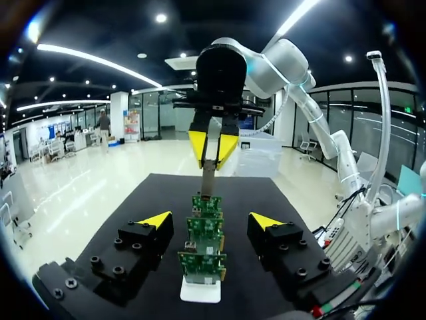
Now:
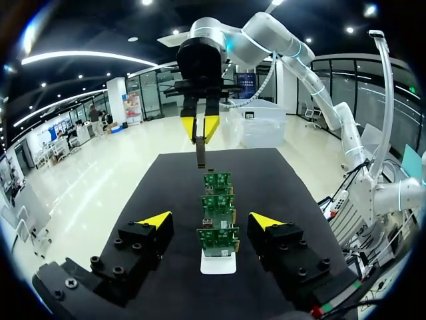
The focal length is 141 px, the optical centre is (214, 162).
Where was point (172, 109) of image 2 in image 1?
[170, 133]
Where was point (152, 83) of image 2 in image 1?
[153, 103]
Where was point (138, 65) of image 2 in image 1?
[143, 83]
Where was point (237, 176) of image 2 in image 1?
[229, 202]
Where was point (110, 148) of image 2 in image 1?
[104, 161]
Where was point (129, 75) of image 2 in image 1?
[133, 92]
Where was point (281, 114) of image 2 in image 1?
[277, 145]
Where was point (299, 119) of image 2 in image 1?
[294, 151]
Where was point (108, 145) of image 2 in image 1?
[103, 157]
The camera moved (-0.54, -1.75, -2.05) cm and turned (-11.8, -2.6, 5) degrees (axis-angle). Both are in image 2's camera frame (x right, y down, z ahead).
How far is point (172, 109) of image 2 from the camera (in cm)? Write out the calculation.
Same point in image 1: (170, 133)
Lens distortion: too large to triangulate
Depth by eye: about 528.4 cm
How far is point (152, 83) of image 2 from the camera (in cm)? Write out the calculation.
Same point in image 1: (153, 103)
Lens distortion: too large to triangulate
Depth by eye: about 485.1 cm
